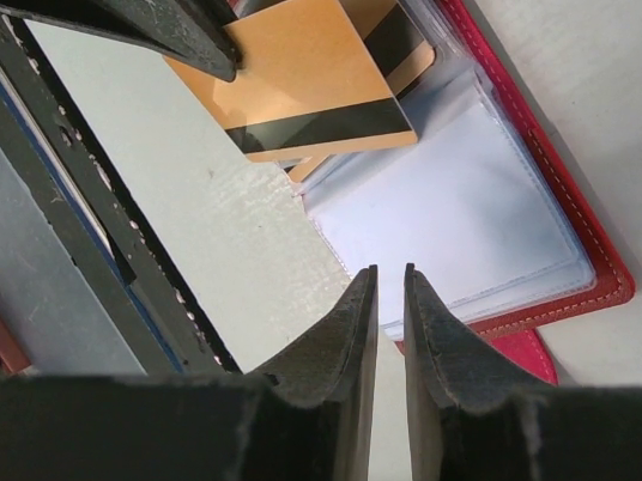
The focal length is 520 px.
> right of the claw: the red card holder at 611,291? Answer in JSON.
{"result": true}
